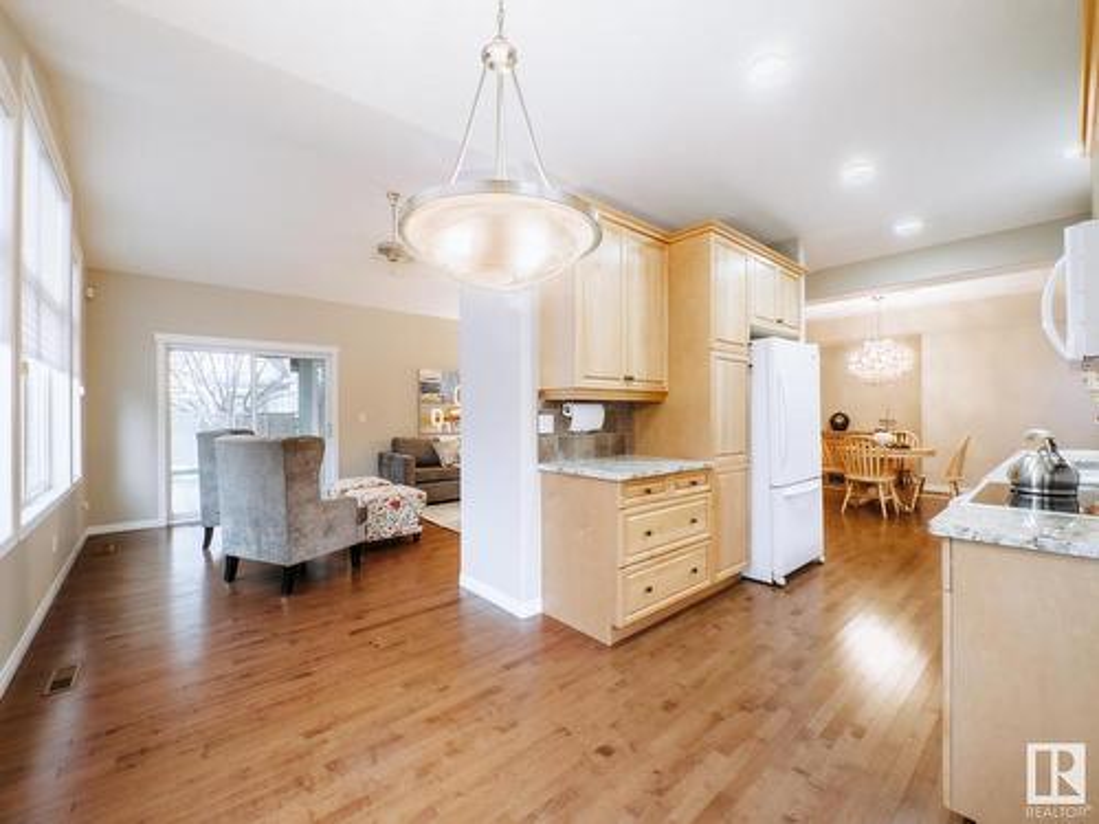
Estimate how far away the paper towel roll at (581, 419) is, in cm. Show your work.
Endpoints: (562, 414), (605, 414)
Actual span ≈ 29.4 cm
Span in pixels = 605 - 562 = 43 px
Focal length ≈ 480 px
Distance = focal length × actual span / span in pixels = 480 × 29.4 / 43 = 328.2 cm
